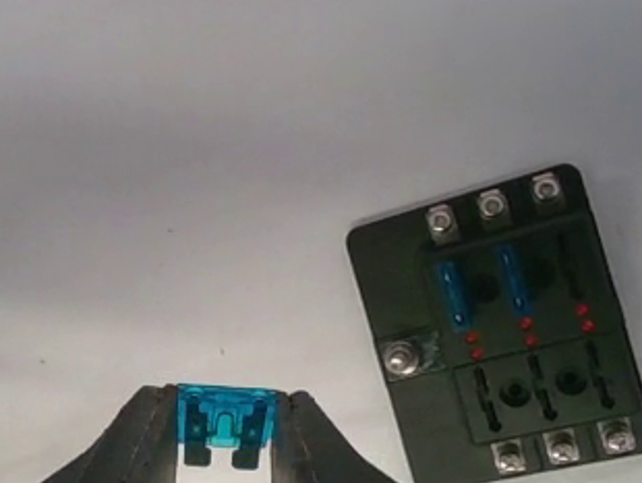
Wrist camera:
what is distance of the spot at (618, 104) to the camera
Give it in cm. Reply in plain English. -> The picture puts the spot at (618, 104) at a depth of 23.8 cm.
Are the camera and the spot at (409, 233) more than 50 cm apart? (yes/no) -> no
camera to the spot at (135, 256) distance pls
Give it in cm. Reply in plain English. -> The camera is separated from the spot at (135, 256) by 27.8 cm.
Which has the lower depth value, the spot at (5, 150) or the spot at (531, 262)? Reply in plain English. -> Out of the spot at (5, 150) and the spot at (531, 262), closest to the camera is the spot at (531, 262).
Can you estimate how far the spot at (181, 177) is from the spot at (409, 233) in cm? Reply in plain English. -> The distance of the spot at (409, 233) from the spot at (181, 177) is about 7.9 cm.
